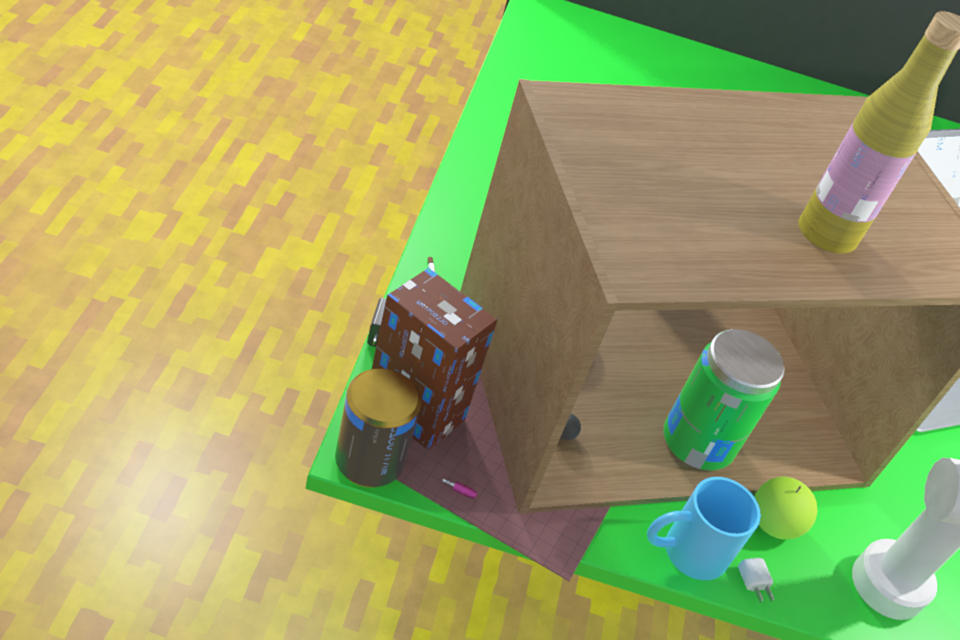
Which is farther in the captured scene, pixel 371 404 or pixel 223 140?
pixel 223 140

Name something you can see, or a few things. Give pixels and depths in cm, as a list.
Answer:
- charger (756, 577): 111.5 cm
- mug (700, 539): 107.8 cm

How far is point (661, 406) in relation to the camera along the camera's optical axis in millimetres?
1258

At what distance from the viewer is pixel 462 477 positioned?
1.14m

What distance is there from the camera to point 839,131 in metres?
1.16

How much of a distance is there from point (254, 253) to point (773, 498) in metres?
1.73

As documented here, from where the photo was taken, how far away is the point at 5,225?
2.49 meters

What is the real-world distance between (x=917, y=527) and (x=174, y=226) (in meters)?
1.98

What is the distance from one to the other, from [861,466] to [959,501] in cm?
24.7

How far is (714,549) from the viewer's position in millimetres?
1078

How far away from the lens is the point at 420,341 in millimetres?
1070

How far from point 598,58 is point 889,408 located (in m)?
0.82

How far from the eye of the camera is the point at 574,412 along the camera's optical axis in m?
1.22

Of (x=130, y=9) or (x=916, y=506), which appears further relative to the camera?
(x=130, y=9)

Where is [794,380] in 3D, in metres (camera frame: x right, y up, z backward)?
(0.391, -0.075, -1.335)

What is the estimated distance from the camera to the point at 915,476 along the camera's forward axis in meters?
1.28

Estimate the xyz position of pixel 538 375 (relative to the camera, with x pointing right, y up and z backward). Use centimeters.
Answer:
(5.8, -5.5, -106.0)

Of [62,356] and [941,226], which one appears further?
[62,356]
